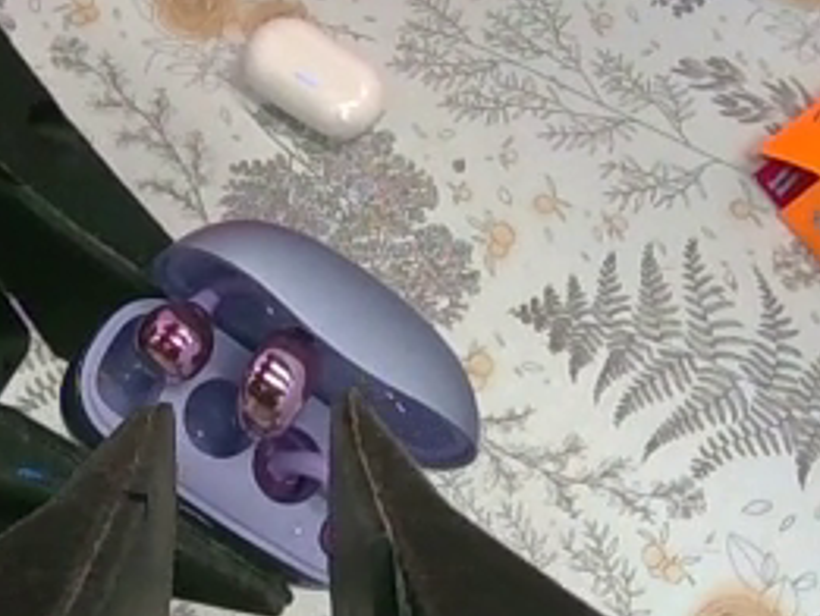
### Not the length, the width: how wide is the closed white case?
1.6in

### Tell me the actual length of the closed white case.
2.7in

### Of the closed white case and the earbuds, which sits deeper in the scene?
The closed white case

